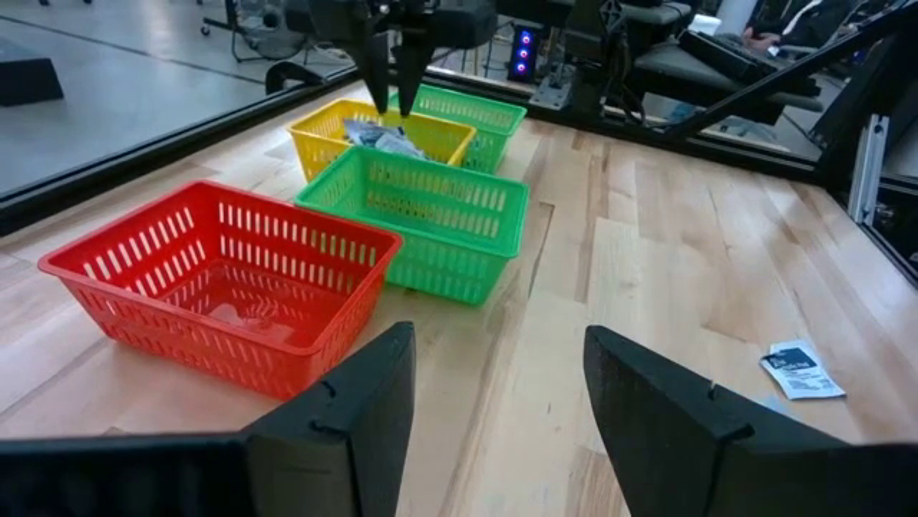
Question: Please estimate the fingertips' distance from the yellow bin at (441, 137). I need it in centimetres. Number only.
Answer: 40.9

